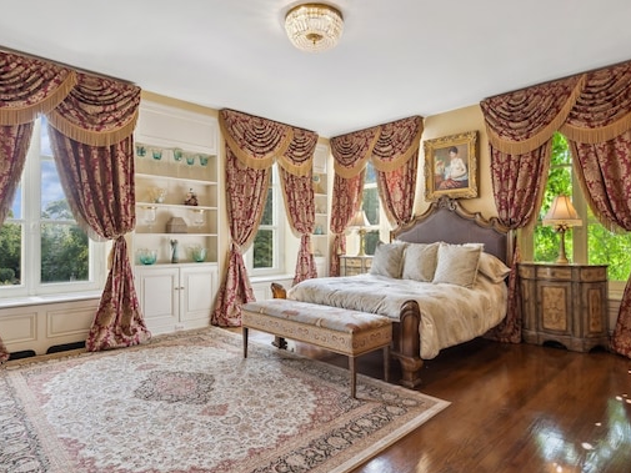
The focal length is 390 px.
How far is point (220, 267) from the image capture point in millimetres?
5091

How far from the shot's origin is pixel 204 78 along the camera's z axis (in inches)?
162

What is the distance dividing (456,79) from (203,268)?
3631mm

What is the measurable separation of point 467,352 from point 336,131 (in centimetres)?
383

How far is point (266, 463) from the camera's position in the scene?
1908 millimetres

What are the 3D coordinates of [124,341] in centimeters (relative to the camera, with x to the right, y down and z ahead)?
(-194, 107, 403)

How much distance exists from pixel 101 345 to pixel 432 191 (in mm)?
4224

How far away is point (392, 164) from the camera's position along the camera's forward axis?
552 cm

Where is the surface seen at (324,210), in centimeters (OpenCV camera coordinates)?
(15, -43, 655)

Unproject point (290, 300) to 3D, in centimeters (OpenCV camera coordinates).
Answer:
(-25, 64, 391)

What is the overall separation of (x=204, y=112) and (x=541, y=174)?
4001mm

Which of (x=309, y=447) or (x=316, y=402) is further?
(x=316, y=402)

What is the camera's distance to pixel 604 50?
342 centimetres

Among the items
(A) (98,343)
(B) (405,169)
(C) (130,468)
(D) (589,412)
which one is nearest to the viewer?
(C) (130,468)

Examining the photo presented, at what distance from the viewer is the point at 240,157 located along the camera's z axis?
5.16 metres

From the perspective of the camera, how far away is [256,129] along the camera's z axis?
5.33 metres

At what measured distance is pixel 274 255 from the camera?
6.06 metres

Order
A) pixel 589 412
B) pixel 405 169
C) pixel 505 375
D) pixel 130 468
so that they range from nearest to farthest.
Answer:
pixel 130 468
pixel 589 412
pixel 505 375
pixel 405 169

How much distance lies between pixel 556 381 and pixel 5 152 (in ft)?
16.3

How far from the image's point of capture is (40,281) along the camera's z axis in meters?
4.03

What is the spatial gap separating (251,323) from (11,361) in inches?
84.6

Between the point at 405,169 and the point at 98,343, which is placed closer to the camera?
the point at 98,343

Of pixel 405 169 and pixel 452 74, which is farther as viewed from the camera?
pixel 405 169
